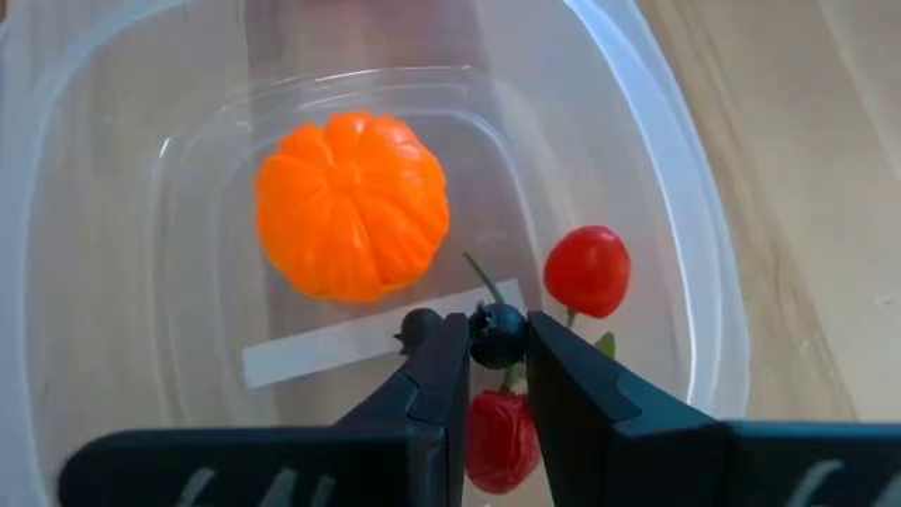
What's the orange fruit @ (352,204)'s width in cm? 4.9 centimeters
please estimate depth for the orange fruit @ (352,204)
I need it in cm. 11.3 centimeters
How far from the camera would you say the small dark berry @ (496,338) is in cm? 10.2 centimeters
